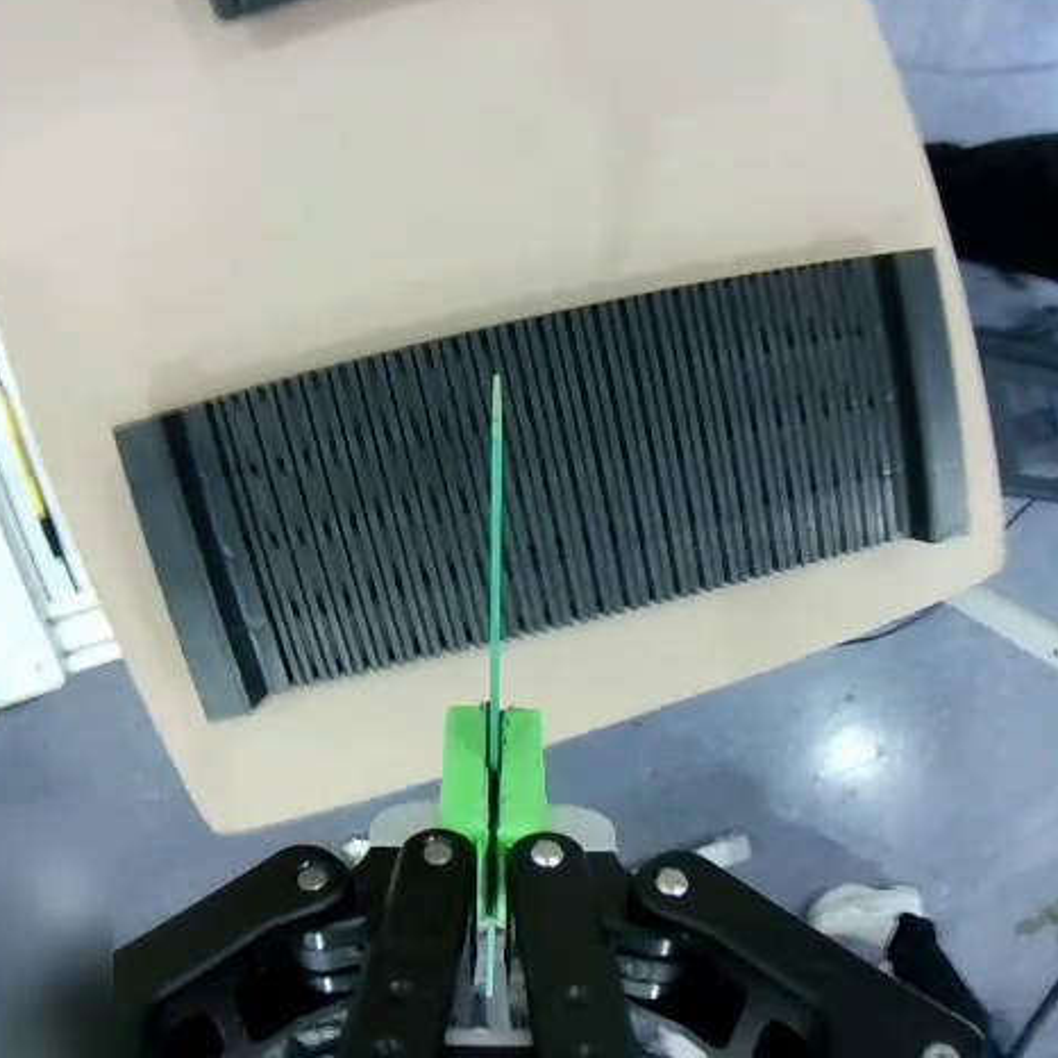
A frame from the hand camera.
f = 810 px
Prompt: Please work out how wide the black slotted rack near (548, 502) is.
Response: 17.8 cm

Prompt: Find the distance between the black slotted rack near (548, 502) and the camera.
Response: 45.7 cm

